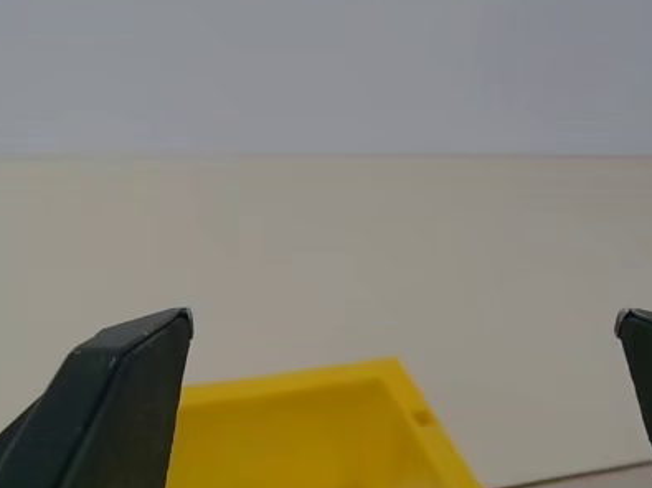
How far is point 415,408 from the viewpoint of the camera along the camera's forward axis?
0.219m

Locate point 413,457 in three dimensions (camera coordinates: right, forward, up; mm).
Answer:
(29, 212, -72)

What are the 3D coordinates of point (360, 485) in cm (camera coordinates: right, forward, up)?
(1.4, 24.7, -9.5)

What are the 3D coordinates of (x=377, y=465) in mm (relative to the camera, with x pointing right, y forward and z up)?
(19, 235, -82)

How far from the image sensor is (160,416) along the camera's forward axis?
85 mm

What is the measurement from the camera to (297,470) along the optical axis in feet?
0.780

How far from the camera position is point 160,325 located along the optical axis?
9.1cm

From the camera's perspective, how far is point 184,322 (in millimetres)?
100

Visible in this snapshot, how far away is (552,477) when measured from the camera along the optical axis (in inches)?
11.33

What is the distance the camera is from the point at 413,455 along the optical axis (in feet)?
0.695

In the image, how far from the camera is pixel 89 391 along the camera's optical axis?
6.9 centimetres

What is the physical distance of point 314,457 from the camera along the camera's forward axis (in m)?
0.238
